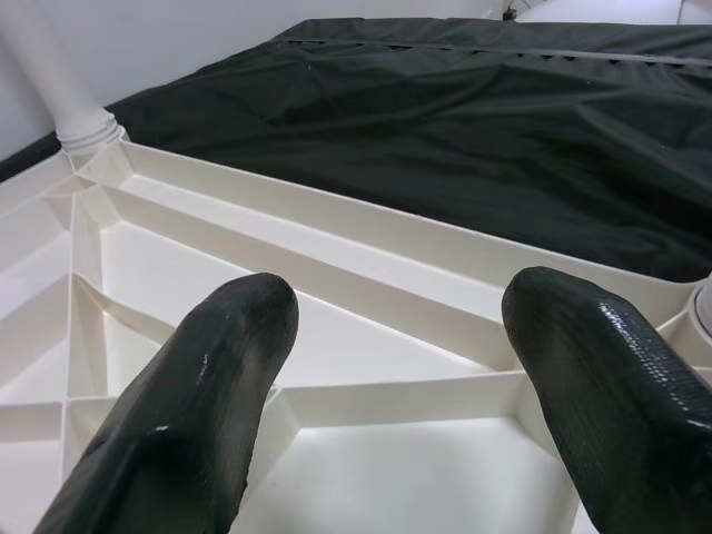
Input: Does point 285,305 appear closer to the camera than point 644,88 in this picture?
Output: yes
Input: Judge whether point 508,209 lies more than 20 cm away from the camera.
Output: yes
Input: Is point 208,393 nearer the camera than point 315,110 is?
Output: yes
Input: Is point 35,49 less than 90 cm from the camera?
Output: yes
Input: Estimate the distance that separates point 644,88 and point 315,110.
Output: around 27.9 cm
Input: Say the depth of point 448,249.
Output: around 22.6 cm
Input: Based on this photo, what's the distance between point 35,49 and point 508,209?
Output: around 38.4 cm
